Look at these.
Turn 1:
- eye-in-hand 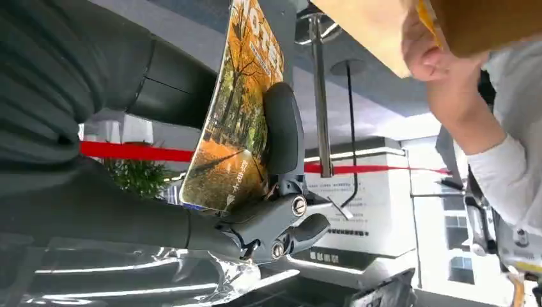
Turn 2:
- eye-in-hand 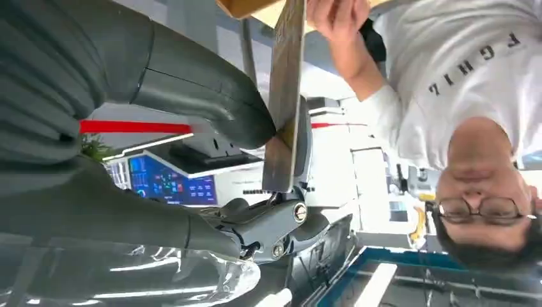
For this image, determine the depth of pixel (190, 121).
I'd estimate 4.3 feet.

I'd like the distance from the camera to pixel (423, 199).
5.5 feet or so.

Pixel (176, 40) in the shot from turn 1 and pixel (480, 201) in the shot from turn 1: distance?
They're about 6.8 feet apart.

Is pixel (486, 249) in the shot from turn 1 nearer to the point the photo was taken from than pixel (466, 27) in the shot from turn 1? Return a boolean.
false

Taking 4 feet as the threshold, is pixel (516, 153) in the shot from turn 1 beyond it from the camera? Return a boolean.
false

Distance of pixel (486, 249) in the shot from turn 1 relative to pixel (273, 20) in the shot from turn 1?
Just about 5.7 feet.

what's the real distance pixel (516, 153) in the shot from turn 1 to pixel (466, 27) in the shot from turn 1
approx 1.8 feet

